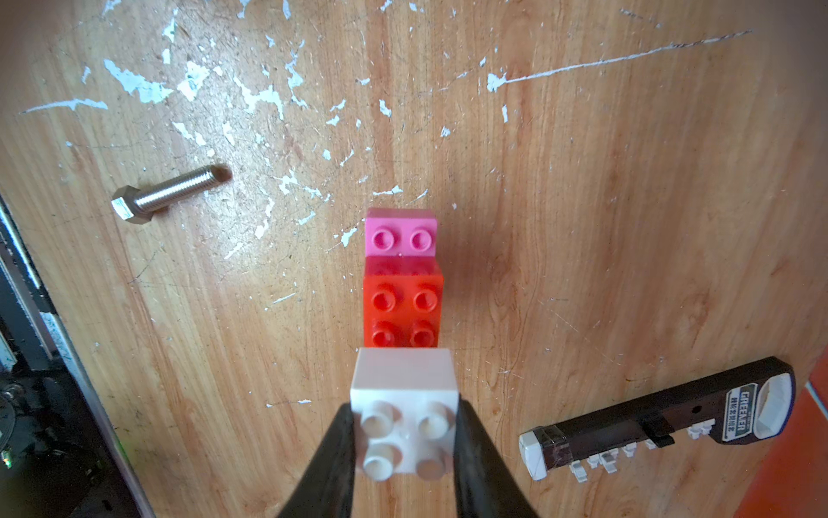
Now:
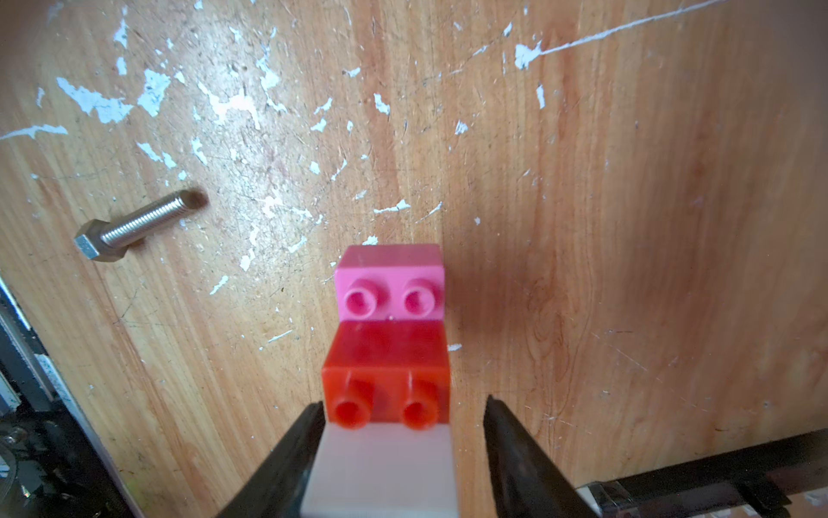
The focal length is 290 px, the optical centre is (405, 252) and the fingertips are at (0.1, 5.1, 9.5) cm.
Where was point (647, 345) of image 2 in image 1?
[578, 310]
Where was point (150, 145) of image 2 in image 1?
[184, 125]
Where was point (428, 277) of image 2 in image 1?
[427, 226]
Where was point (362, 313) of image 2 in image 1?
[383, 248]
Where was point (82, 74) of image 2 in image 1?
[129, 59]
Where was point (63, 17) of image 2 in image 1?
[118, 10]
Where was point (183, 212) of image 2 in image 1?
[211, 184]
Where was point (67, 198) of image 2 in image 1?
[99, 165]
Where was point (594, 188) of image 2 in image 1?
[541, 186]
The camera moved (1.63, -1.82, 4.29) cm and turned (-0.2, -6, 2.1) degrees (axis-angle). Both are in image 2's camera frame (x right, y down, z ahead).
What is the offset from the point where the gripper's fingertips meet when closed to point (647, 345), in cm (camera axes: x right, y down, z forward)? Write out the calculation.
In image 1: (578, 310)
Lens distortion: small
Corrected for the turn = (578, 310) rotated by (0.2, 6, -2.1) degrees = (624, 306)
Disparity in y = 306 − 345 = -39 px
Pixels from centre = 306 − 252 = 54 px
Depth = (focal length × move down − pixels from centre × move ahead) / disparity = (290 × (-1.82) − 54 × 4.29) / (-39) = (-527.8 − 231.66) / (-39) = -759.46 / (-39) = 19.5 cm
Right of the camera ≈ 16.3 cm
Down from the camera ≈ 5.8 cm
Offset = (right, down, depth) − fingertips = (16.3, 5.8, 19.5) − (0.1, 5.1, 9.5) = (16.2, 0.7, 10.0) cm
If I closed now, would that point be between the fingertips? no
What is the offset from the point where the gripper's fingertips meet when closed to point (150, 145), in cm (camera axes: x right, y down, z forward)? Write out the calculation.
In image 1: (184, 125)
Lens distortion: small
Corrected for the turn = (184, 125) rotated by (0.2, 6, -2.1) degrees = (224, 140)
Disparity in x = 224 − 150 = 74 px
Pixels from centre = 224 − 405 = -181 px
Depth = (focal length × move right − pixels from centre × move ahead) / disparity = (290 × 1.63 − (-181) × 4.29) / 74 = (472.7 − (-776.49)) / 74 = 1249.19 / 74 = 16.9 cm
Right of the camera ≈ -14.9 cm
Down from the camera ≈ -5.8 cm
Offset = (right, down, depth) − fingertips = (-14.9, -5.8, 16.9) − (0.1, 5.1, 9.5) = (-15.0, -10.9, 7.4) cm
If I closed now, would that point be between the fingertips? no
